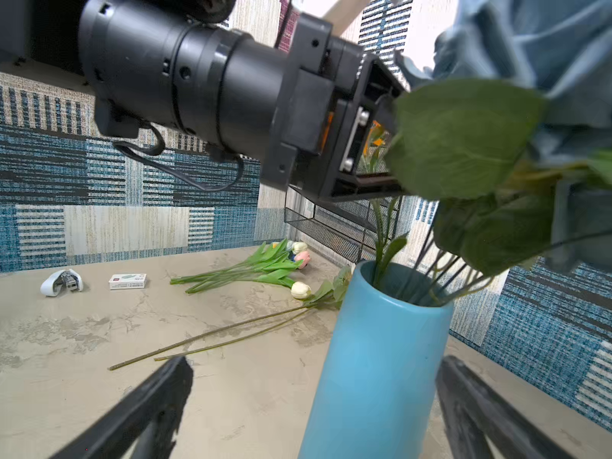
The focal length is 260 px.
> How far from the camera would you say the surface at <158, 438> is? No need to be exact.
around 8 cm
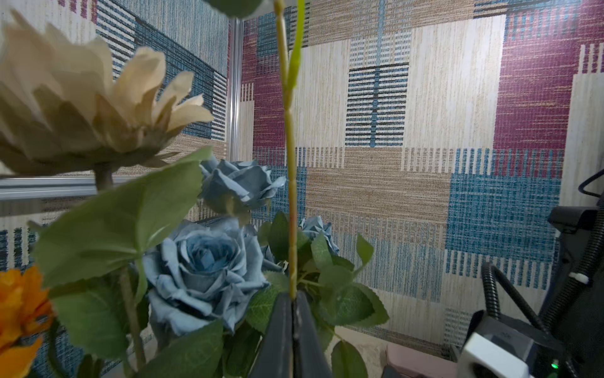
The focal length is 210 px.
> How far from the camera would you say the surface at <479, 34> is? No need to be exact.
around 52 cm
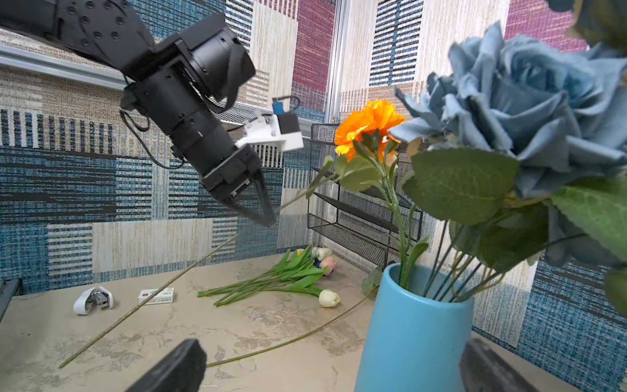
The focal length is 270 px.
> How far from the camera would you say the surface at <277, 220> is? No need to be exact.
around 91 cm
